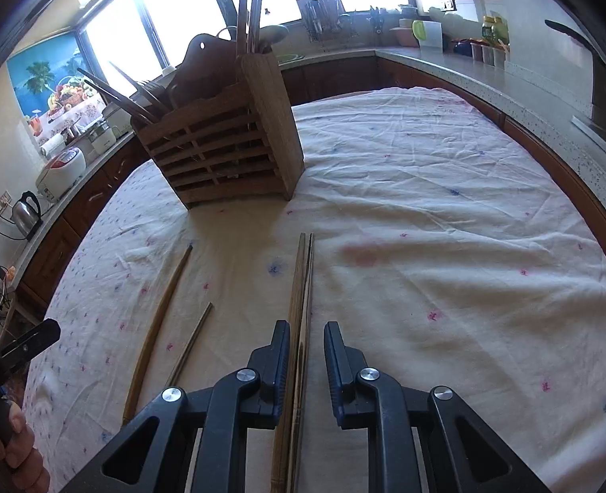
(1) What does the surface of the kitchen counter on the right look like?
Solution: It is a pale grey surface covered in fine speckles.
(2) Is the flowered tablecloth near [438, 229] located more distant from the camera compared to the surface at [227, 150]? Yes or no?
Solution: No.
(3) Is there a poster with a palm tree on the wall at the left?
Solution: Yes, a colourful poster showing a palm tree is on the left wall.
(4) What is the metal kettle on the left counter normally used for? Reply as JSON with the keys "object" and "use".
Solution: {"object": "kettle", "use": "boiling water"}
